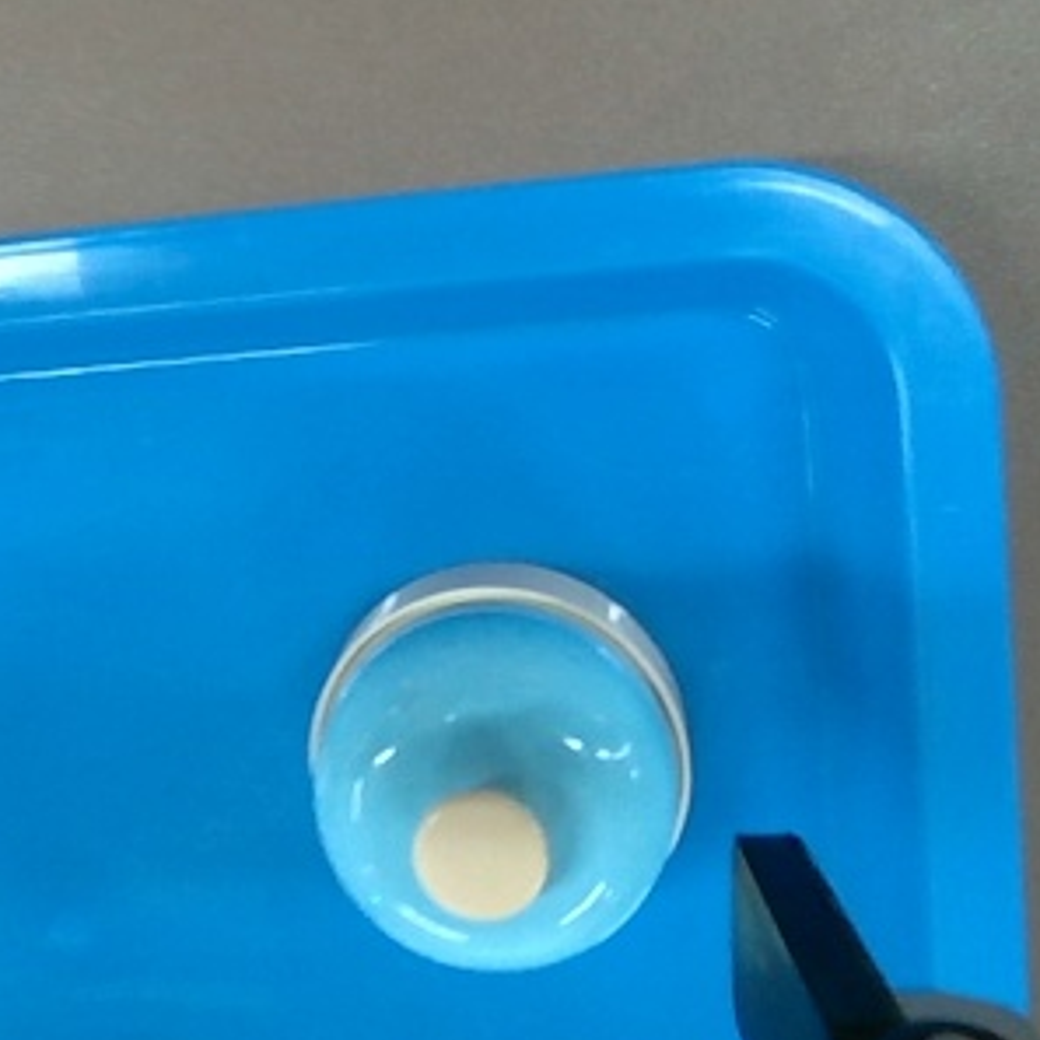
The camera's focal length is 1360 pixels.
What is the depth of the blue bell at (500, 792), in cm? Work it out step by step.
Actual size ≈ 6.4 cm
Edges: (500, 565), (500, 971)
Apparent size = 971 − 565 = 406 px
Distance from the camera = focal length × actual size ÷ apparent size = 1360 × 6.4 ÷ 406 = 21.4 cm
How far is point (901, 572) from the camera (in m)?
0.20
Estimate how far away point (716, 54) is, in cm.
22.0
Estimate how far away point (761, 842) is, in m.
0.14
